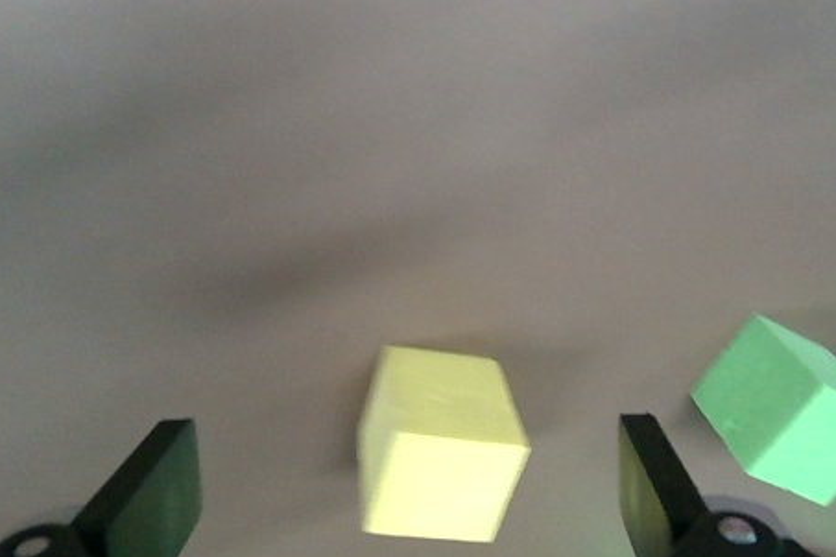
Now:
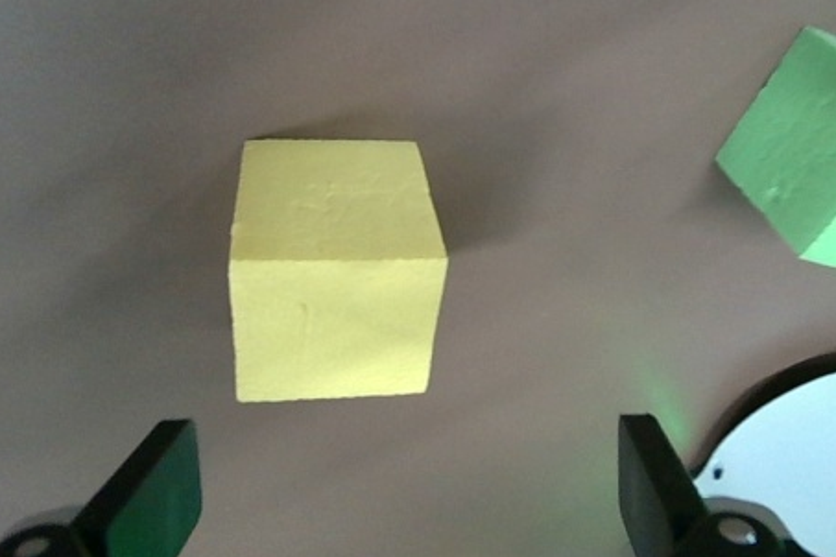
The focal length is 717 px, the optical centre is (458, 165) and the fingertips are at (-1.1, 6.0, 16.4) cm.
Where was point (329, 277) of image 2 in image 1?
[452, 450]
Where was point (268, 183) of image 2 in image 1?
[408, 379]
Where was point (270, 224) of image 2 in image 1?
[411, 408]
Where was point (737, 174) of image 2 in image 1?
[705, 408]
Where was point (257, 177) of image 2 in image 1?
[401, 374]
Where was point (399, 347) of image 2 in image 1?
[481, 506]
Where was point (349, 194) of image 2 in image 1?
[461, 394]
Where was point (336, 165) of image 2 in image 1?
[451, 371]
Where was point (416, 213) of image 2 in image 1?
[504, 412]
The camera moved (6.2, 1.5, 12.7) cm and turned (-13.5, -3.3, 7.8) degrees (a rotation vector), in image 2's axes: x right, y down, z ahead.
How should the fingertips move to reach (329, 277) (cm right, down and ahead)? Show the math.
In image 1: (452, 450)
Lens distortion: small
Corrected for the turn = (452, 450) rotated by (13.5, 3.3, -7.8) degrees = (518, 265)
Disparity in x = 518 − 329 = 189 px
Pixels from centre = 518 − 458 = 60 px
Depth = (focal length × move right − pixels from centre × move ahead) ÷ disparity = (717 × 6.2 − 60 × 12.7) ÷ 189 = (4445.4 − 762) ÷ 189 = 3683.4 ÷ 189 = 19.5 cm
Right of the camera = (x − centre x) × depth ÷ focal length = (329 − 458) × 19.5 ÷ 717 = -3.5 cm
Down from the camera = (y − centre y) × depth ÷ focal length = (277 − 165) × 19.5 ÷ 717 = 3.0 cm
Offset = (right, down, depth) − fingertips = (-3.5, 3.0, 19.5) − (-1.1, 6.0, 16.4) = (-2.4, -3.0, 3.1) cm
Would closing now pinch that exact spot? no
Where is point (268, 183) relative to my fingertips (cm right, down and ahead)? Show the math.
In image 1: (408, 379)
Lens distortion: small
Corrected for the turn = (408, 379) rotated by (13.5, 3.3, -7.8) degrees = (468, 206)
Disparity in x = 468 − 268 = 200 px
Pixels from centre = 468 − 458 = 10 px
Depth = (focal length × move right − pixels from centre × move ahead) ÷ disparity = (717 × 6.2 − 10 × 12.7) ÷ 200 = (4445.4 − 127) ÷ 200 = 4318.4 ÷ 200 = 21.6 cm
Right of the camera = (x − centre x) × depth ÷ focal length = (268 − 458) × 21.6 ÷ 717 = -5.7 cm
Down from the camera = (y − centre y) × depth ÷ focal length = (183 − 165) × 21.6 ÷ 717 = 0.5 cm
Offset = (right, down, depth) − fingertips = (-5.7, 0.5, 21.6) − (-1.1, 6.0, 16.4) = (-4.6, -5.5, 5.2) cm
Would closing now pinch that exact spot? no
